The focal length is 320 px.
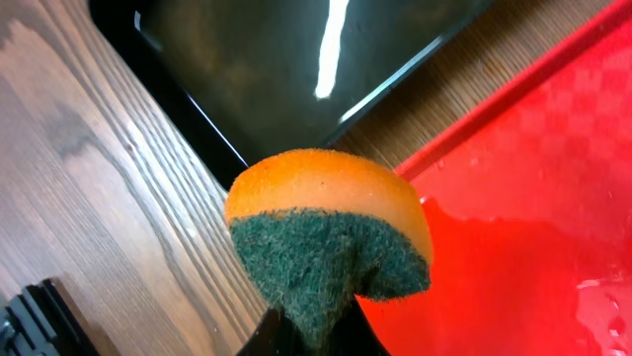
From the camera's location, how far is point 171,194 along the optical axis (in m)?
0.250

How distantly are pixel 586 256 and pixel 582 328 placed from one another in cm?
4.4

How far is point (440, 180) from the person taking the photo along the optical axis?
0.202 m

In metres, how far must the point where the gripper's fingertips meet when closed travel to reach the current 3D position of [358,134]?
0.137

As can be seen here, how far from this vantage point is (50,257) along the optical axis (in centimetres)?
28.4

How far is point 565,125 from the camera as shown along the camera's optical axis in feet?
0.604

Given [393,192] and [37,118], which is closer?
[393,192]

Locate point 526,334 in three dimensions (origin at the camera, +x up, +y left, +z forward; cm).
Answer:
(-9.7, -13.1, 19.7)

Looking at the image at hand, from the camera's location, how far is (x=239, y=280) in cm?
24.2

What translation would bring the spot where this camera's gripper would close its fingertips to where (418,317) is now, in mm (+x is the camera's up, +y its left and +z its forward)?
(-58, -68, 116)

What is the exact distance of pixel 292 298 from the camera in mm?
70

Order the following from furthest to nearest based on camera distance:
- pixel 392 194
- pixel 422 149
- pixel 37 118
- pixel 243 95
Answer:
pixel 37 118 → pixel 243 95 → pixel 422 149 → pixel 392 194

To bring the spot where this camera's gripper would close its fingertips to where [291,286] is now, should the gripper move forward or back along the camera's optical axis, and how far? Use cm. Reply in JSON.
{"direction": "back", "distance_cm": 2.5}

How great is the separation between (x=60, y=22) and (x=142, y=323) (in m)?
0.259

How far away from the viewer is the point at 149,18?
0.778ft

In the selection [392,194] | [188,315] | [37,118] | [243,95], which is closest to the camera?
[392,194]

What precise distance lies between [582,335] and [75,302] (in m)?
0.384

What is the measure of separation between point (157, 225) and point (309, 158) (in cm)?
21.9

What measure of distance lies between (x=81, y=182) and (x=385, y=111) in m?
0.256

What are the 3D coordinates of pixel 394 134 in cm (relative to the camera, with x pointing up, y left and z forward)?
(2.9, -5.1, 20.8)

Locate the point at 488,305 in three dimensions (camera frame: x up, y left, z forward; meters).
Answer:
(-0.080, -0.109, 0.201)

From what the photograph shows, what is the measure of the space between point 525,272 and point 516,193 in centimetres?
4.9

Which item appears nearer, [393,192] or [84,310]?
[393,192]

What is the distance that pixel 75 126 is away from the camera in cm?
26.6

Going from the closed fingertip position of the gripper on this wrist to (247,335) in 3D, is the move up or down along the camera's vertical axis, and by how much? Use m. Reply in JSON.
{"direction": "down", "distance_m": 0.086}

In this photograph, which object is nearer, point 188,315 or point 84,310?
point 188,315

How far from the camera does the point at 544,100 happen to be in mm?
186
